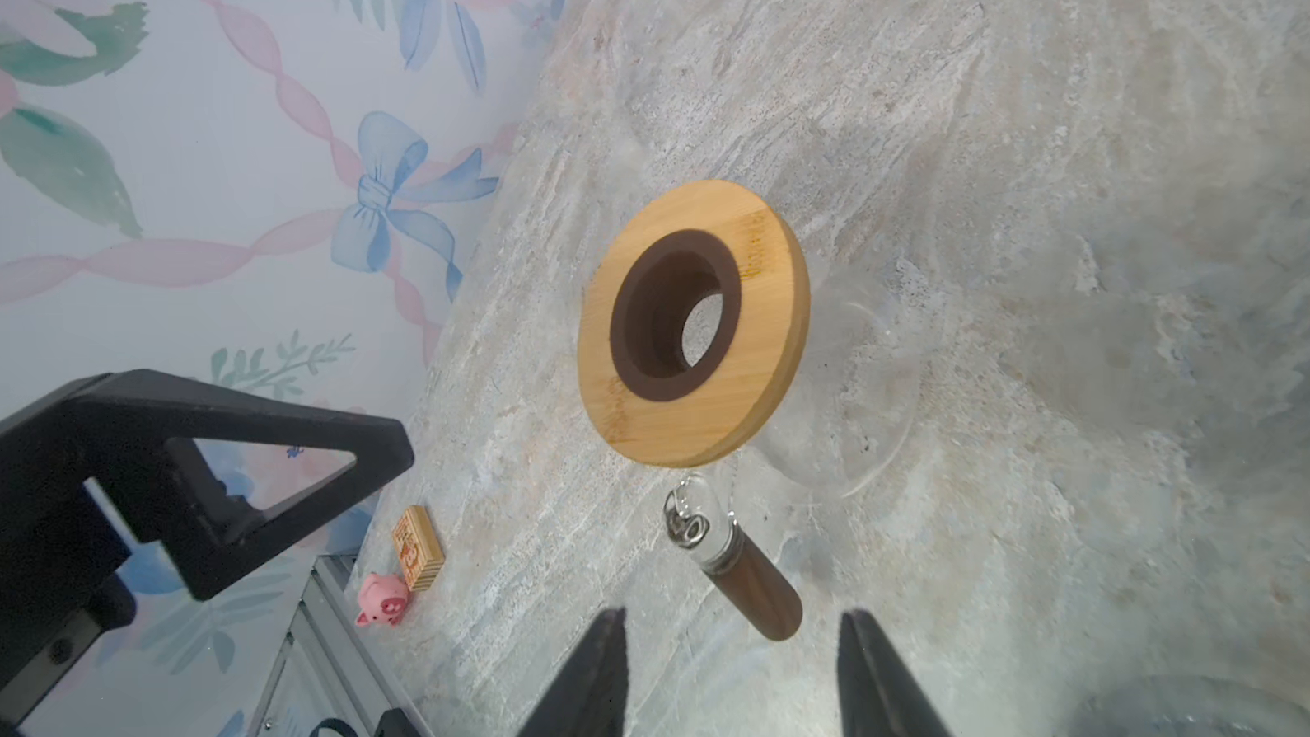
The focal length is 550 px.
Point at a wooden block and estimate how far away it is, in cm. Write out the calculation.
Location: (414, 536)
Edges: (407, 508), (429, 586)
Apparent size = √((429 − 407)² + (586 − 508)²) = 81 px
Physical size ≈ 6.2 cm
Distance from the camera = focal length × physical size ÷ apparent size = 550 × 6.2 ÷ 81 = 42.1 cm
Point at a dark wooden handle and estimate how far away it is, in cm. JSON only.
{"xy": [750, 580], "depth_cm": 20.8}
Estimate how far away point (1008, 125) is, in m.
0.275
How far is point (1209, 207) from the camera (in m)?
0.220
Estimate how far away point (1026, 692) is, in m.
0.211
